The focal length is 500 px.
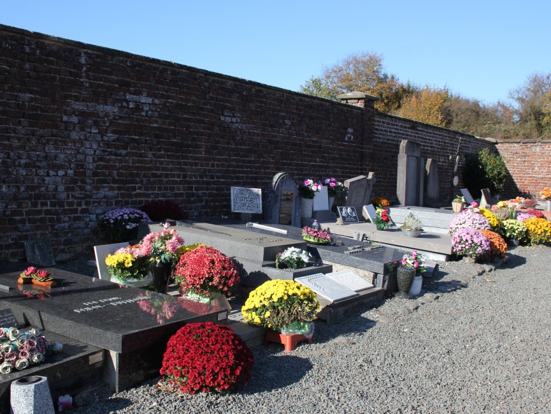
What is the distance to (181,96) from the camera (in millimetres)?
9212

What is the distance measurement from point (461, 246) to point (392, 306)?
299cm

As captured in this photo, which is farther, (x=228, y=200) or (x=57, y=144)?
(x=228, y=200)

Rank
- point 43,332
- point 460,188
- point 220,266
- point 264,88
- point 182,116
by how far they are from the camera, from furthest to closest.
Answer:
point 460,188 > point 264,88 > point 182,116 > point 220,266 > point 43,332

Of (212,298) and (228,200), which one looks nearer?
(212,298)

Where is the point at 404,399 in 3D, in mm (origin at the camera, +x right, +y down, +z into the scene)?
(930, 1378, 3617)

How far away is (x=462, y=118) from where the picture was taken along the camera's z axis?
3277 cm

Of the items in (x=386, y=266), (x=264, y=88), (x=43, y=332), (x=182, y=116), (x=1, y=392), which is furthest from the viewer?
(x=264, y=88)

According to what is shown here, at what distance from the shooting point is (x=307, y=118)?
12458 millimetres

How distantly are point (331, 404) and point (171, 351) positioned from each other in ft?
3.89

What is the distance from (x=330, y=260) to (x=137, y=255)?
8.87 feet

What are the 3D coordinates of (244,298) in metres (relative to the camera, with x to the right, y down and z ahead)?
(-0.37, 1.09, 6.01)

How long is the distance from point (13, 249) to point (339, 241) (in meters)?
4.65

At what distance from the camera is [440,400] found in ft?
11.8

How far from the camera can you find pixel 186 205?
943 centimetres

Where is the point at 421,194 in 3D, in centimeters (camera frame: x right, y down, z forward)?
(475, -42, 1636)

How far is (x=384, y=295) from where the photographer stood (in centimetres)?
647

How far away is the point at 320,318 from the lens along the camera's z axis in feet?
17.5

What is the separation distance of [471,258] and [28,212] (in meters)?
7.00

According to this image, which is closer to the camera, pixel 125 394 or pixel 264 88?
pixel 125 394

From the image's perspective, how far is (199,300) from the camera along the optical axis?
517 centimetres

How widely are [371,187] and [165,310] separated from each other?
9.64 m

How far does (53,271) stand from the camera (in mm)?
5398
